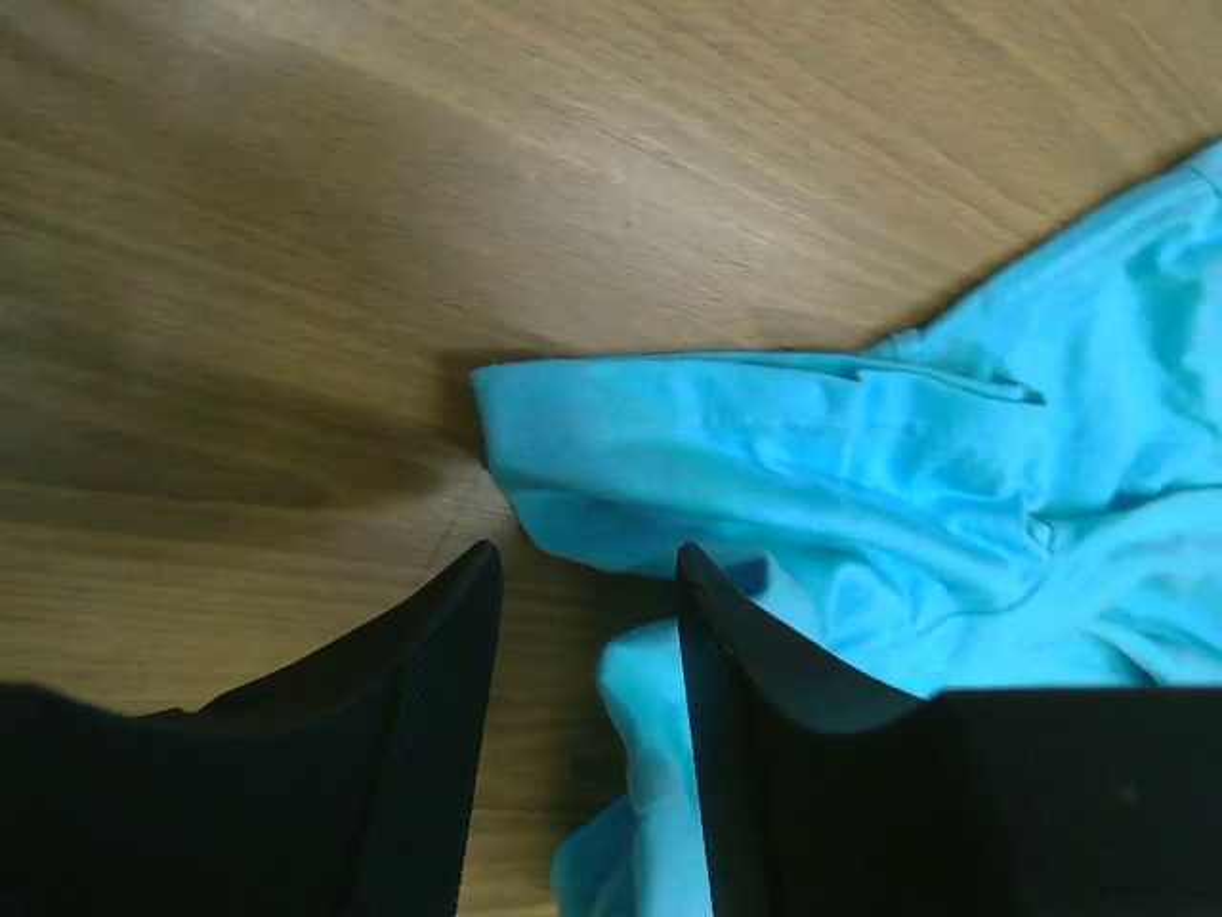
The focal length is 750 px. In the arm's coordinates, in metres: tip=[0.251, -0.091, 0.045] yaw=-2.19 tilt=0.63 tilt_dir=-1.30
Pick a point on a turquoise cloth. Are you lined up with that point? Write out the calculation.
Turquoise cloth: at (978, 501)
Where the gripper would land if it went straight down: (537, 506)
Gap right in the picture ≈ 0.126 m
Gap up in the picture ≈ -0.017 m
Picture right, in the arm's axes = (cos(yaw), sin(yaw)) = (cos(-2.19), sin(-2.19)) = (-0.580, -0.814)
Picture up, in the arm's axes = (-sin(yaw), cos(yaw)) = (0.814, -0.580)
Move = gap right * picture right + gap up * picture up = 0.126 * (-0.580, -0.814) + (-0.017) * (0.814, -0.580) = (-0.087, -0.093) m
Goal = tip + move = (0.251, -0.091) + (-0.087, -0.093) = (0.164, -0.184) m
Distance to move = sqrt((-0.087)^2 + (-0.093)^2) = 0.127 m
Lined up (within 0.02 m)? 0.127 >= 0.02, so no
